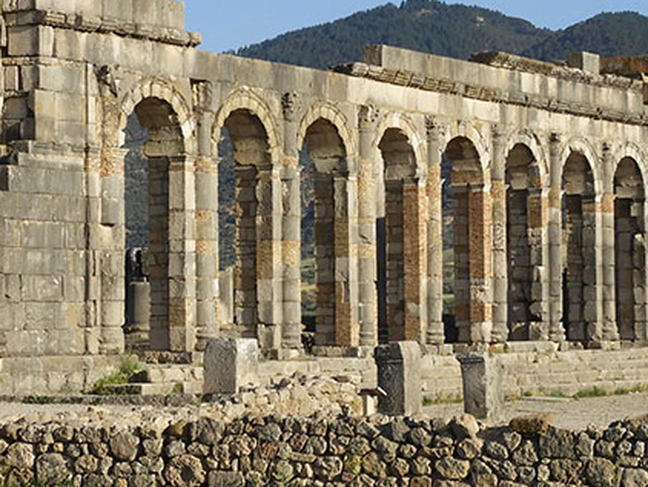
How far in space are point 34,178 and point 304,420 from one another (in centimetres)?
1163

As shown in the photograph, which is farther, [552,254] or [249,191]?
[552,254]

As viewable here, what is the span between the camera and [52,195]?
83.8 feet

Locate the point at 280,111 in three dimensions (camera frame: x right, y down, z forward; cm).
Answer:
(-66, -200, 3043)

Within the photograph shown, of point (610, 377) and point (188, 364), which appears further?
point (610, 377)

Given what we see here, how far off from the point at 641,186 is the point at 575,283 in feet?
9.30

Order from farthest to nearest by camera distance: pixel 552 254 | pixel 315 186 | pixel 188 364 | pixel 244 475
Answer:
pixel 552 254 > pixel 315 186 > pixel 188 364 > pixel 244 475

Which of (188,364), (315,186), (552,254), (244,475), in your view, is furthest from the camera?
(552,254)

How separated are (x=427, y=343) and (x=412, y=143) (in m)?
3.38

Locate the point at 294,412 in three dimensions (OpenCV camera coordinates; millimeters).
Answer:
(-280, 1572, 18859)

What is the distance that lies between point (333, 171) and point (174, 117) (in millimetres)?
4944

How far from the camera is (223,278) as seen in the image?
3870 centimetres

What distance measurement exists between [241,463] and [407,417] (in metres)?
1.25

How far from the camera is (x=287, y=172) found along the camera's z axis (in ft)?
101

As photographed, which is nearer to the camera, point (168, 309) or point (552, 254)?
point (168, 309)

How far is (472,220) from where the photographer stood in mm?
36124

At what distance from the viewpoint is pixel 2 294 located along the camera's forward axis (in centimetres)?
2489

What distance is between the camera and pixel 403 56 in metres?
33.5

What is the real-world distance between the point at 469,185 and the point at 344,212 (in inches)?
179

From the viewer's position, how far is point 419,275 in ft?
113

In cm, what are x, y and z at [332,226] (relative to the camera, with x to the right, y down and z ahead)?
(13, -27, 3228)

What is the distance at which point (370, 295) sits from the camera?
32571mm

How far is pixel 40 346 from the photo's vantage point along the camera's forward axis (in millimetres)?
25402
